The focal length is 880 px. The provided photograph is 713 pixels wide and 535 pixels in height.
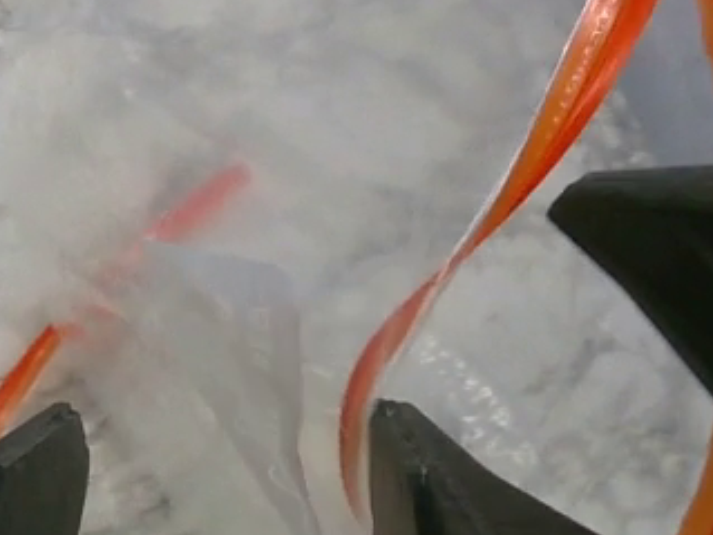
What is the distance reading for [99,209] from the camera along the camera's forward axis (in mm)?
424

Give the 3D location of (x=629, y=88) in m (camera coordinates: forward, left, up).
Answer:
(0.754, -0.223, 0.146)

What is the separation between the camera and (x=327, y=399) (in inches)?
18.30

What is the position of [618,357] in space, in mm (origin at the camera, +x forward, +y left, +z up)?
(616, -177, -62)

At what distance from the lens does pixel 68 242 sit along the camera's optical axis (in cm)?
40.8

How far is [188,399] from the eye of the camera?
1.368 ft

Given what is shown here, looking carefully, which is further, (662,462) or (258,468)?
(662,462)

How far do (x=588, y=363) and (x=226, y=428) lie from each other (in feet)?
0.913

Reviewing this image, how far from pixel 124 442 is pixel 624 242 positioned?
0.251 metres

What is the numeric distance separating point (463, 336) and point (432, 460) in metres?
0.431

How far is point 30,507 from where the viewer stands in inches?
4.24

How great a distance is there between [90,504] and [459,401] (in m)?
0.231

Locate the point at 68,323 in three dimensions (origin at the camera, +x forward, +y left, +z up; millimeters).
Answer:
(394, 133, -26)

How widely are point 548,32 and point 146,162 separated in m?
0.380

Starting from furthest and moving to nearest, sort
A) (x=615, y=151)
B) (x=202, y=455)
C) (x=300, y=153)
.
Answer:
(x=615, y=151) → (x=300, y=153) → (x=202, y=455)

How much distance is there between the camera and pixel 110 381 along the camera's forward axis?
397 millimetres

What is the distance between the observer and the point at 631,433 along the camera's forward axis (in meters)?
0.598

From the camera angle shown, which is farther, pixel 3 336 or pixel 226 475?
pixel 226 475

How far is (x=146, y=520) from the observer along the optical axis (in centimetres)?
38.5

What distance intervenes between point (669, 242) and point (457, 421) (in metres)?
0.304

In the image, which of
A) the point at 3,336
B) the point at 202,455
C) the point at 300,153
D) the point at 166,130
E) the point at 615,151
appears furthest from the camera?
the point at 615,151

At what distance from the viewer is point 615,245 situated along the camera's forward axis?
0.235 metres

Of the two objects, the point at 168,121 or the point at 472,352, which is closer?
the point at 168,121
